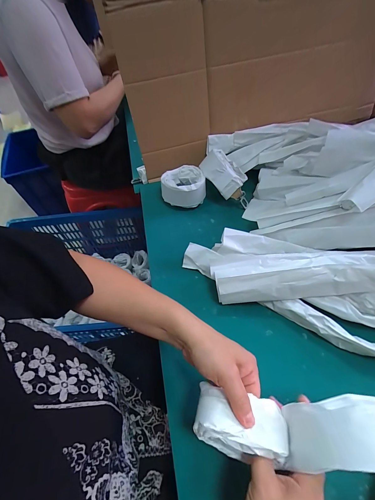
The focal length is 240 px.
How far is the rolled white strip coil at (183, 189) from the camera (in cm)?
51.8
